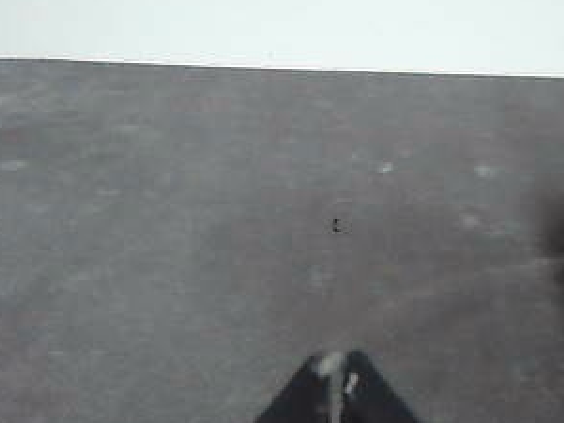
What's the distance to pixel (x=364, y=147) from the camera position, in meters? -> 0.587 m.
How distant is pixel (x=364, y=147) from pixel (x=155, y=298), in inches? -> 8.6 in.
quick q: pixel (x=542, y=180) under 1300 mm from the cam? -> Yes.
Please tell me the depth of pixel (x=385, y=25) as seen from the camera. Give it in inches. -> 28.4 in.
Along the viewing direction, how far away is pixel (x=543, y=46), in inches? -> 28.2 in.
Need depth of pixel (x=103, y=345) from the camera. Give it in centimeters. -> 38.9 cm.
